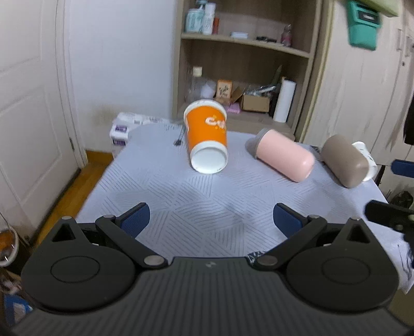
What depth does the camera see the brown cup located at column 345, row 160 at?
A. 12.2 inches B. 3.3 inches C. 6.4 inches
A
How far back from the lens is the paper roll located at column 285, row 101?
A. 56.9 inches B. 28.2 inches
B
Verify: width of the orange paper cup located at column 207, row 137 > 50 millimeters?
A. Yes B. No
A
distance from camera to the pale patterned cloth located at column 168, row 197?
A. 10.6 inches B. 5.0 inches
A
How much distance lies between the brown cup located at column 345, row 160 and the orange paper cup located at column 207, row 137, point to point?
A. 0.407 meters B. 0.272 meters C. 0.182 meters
B
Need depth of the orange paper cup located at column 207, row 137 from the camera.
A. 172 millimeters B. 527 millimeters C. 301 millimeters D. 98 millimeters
C
